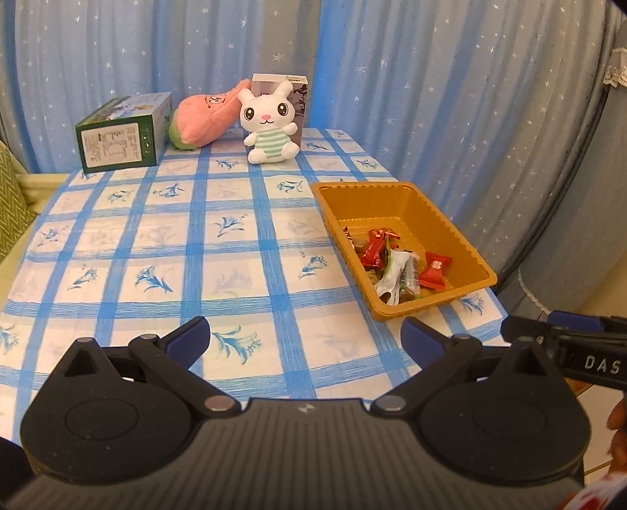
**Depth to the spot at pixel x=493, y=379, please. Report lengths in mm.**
60

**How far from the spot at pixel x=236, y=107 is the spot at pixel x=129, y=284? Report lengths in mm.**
483

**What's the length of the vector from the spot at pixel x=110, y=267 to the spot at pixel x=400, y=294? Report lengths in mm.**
420

